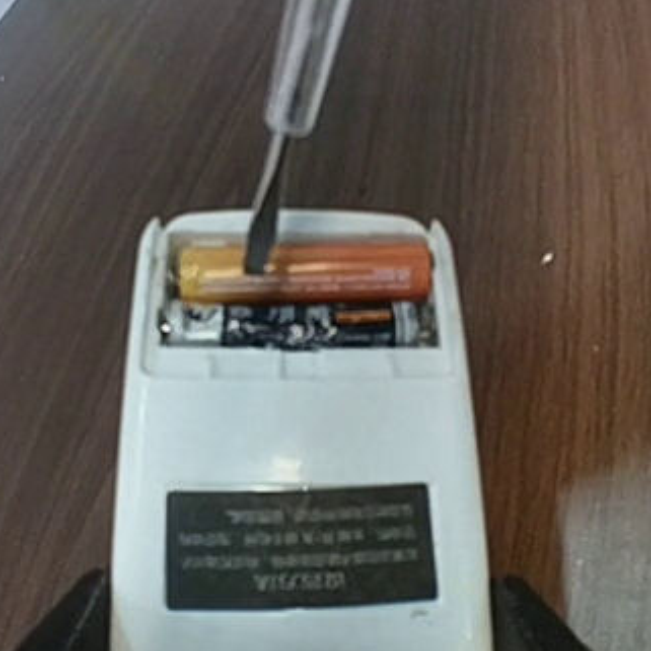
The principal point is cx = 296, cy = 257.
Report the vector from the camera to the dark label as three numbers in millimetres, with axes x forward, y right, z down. (87, 5, 39)
